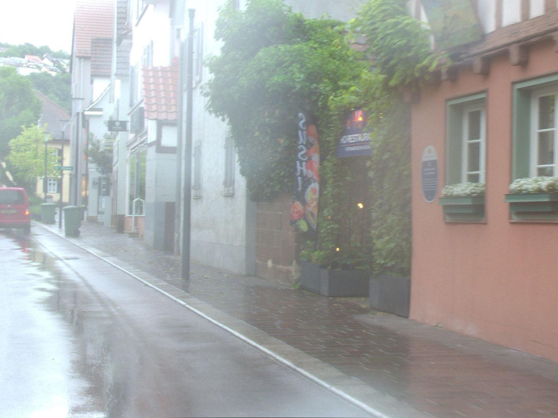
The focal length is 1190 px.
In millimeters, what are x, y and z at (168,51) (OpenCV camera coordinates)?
(-3309, -4687, 35644)

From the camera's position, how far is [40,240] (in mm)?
48077

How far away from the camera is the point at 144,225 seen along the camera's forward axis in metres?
39.8

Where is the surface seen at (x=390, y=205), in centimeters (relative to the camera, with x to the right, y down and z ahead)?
(141, -5, 1515)

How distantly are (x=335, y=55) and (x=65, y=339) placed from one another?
7.36 metres

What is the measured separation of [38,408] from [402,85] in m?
6.46

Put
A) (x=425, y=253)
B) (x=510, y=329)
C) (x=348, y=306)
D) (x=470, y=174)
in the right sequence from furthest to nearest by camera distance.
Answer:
(x=348, y=306)
(x=425, y=253)
(x=470, y=174)
(x=510, y=329)

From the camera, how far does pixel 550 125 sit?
11297 mm

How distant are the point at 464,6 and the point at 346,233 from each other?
5720 mm

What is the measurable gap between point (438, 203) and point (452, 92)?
1.27m

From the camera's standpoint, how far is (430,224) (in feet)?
44.7

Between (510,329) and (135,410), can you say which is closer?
(135,410)

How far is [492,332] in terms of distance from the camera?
39.1 feet

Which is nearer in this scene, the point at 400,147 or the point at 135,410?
the point at 135,410

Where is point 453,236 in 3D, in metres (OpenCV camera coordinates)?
(1.89, 0.29, 12.95)

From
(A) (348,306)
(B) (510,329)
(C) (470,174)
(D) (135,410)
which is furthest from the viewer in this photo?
(A) (348,306)

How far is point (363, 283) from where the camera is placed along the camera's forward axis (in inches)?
665

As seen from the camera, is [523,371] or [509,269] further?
[509,269]

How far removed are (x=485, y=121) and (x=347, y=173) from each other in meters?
4.11

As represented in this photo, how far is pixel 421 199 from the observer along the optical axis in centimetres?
1384

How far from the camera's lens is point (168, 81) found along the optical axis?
34521 mm

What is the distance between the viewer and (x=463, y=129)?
12840 mm

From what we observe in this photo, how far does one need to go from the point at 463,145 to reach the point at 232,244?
10.8m
